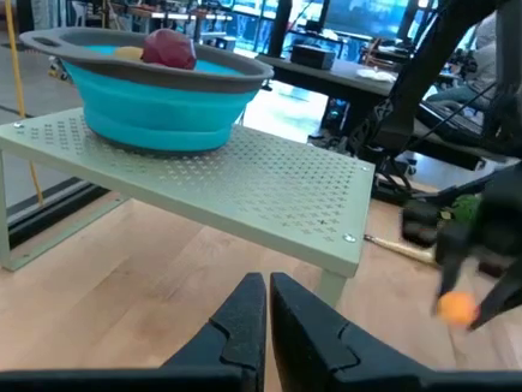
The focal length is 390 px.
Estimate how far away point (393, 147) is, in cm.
72.5
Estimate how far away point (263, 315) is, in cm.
7.9
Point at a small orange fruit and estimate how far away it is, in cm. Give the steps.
Pixel: (456, 306)
Edge pixels: (437, 305), (476, 311)
Apparent size = √((476 - 437)² + (311 - 305)²) = 39 px
Actual size ≈ 3.2 cm
Distance from the camera = focal length · actual size / apparent size = 390 · 3.2 / 39 = 32.0 cm
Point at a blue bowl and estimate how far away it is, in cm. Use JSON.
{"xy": [160, 107], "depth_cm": 29.6}
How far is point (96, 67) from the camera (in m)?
0.276
